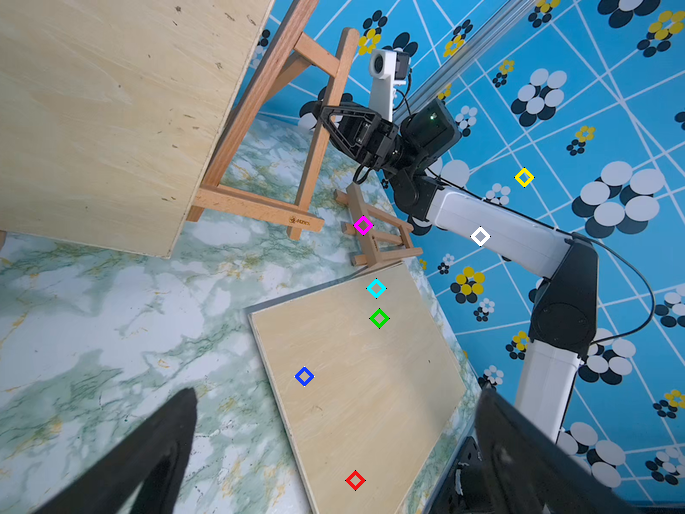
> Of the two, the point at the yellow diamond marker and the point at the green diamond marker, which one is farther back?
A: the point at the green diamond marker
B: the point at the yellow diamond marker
B: the point at the yellow diamond marker
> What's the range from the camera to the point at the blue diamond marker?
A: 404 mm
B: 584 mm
A: 404 mm
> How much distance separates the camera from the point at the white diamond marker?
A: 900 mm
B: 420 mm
B: 420 mm
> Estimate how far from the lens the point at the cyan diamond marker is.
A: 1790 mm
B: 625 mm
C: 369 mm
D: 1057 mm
B: 625 mm
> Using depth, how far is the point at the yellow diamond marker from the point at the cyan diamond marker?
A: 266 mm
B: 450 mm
B: 450 mm
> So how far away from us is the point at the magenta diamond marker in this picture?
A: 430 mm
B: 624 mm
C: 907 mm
B: 624 mm
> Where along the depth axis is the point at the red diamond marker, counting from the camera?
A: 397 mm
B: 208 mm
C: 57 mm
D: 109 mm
A: 397 mm
